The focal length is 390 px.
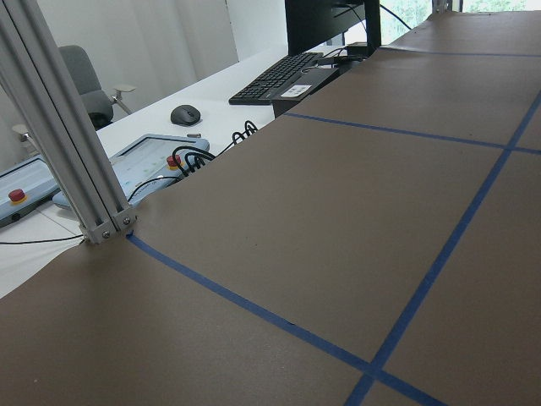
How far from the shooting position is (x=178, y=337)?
37.4 cm

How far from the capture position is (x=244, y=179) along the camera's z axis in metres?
0.59

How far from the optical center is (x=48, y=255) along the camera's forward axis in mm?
676

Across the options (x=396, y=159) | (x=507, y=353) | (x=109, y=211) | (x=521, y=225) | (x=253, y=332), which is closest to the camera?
(x=507, y=353)

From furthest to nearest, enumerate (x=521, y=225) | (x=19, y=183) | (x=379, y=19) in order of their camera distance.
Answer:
(x=379, y=19)
(x=19, y=183)
(x=521, y=225)

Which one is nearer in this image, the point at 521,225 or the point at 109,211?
the point at 521,225

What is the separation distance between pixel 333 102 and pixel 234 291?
495 millimetres

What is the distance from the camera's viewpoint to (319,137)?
2.182 feet

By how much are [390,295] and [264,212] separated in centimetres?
20.4

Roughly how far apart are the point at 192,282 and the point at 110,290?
0.318 ft

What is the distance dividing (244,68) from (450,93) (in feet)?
2.90

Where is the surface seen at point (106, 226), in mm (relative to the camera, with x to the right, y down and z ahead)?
(-217, 29, 520)

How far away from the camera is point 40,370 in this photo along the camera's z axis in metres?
0.37

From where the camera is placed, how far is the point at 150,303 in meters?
0.42

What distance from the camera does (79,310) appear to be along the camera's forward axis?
42.9cm

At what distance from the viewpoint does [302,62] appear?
4.280 feet

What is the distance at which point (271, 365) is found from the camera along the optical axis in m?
0.33

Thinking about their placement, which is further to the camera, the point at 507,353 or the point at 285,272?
the point at 285,272

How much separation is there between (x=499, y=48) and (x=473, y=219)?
2.038ft

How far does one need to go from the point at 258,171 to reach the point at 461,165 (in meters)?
0.29

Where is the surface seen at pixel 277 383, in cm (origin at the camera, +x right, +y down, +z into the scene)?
(0.6, 14.5, 31.9)

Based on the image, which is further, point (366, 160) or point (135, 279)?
point (366, 160)

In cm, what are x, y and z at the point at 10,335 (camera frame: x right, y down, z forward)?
(-27.7, 13.9, 41.6)
